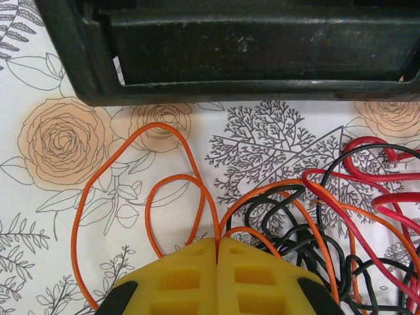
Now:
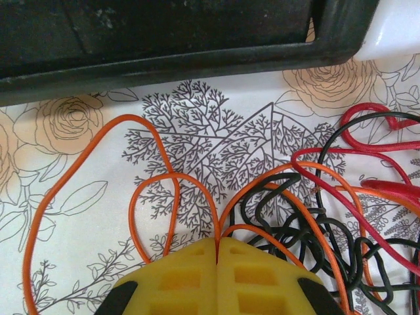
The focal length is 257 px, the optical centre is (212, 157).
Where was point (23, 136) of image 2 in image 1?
[118, 131]
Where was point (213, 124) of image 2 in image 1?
[289, 139]
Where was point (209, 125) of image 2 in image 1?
[285, 139]
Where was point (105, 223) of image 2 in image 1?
[184, 218]
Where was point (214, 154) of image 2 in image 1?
[287, 166]
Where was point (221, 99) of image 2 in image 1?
[297, 118]
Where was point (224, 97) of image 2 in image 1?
[300, 116]
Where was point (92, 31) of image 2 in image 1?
[226, 52]
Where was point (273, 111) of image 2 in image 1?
[342, 134]
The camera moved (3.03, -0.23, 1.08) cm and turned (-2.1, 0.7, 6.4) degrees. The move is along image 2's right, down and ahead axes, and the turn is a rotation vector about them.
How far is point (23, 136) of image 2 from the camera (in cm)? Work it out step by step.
Match in image 1: (118, 131)
Lens distortion: small
Corrected for the turn = (118, 131) rotated by (2.1, -0.7, -6.4) degrees = (111, 132)
Disparity in x = 111 − 23 = 88 px
Pixels from centre = 111 − 212 = -101 px
Depth = (focal length × move right − pixels from centre × move ahead) / disparity = (257 × 3.03 − (-101) × 1.08) / 88 = (778.71 − (-109.08)) / 88 = 887.79 / 88 = 10.1 cm
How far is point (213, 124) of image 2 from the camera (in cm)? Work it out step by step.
Match in image 1: (289, 139)
Lens distortion: small
Corrected for the turn = (289, 139) rotated by (2.1, -0.7, -6.4) degrees = (283, 121)
Disparity in x = 283 − 213 = 70 px
Pixels from centre = 283 − 212 = 71 px
Depth = (focal length × move right − pixels from centre × move ahead) / disparity = (257 × 3.03 − 71 × 1.08) / 70 = (778.71 − 76.68) / 70 = 702.03 / 70 = 10.0 cm
